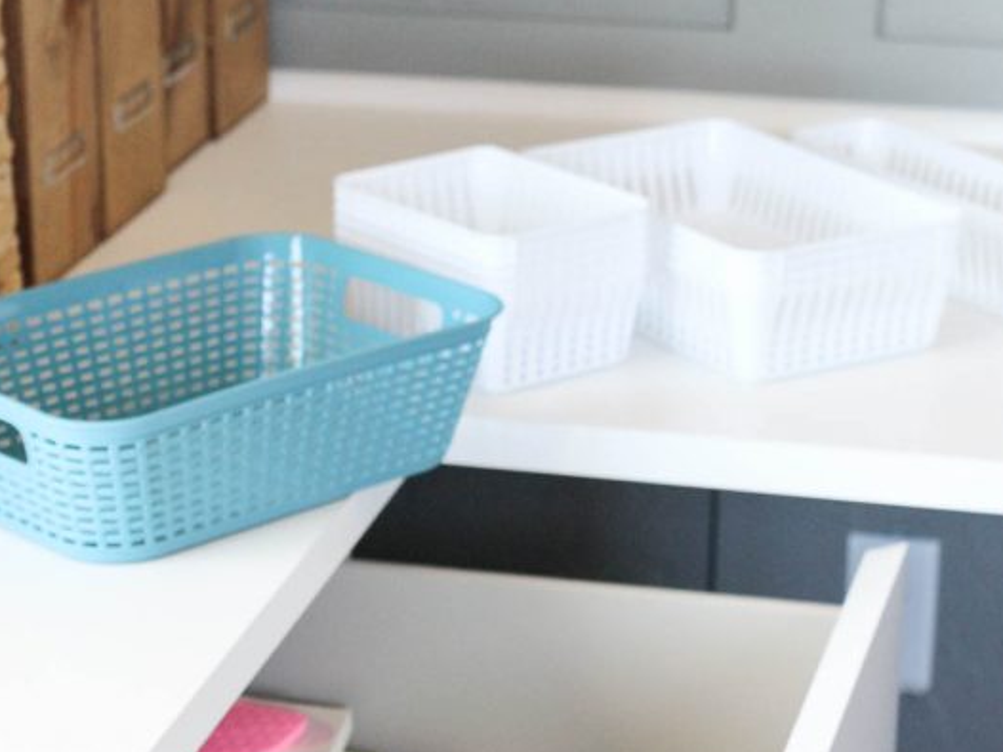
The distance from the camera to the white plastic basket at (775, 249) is 1.882 m.
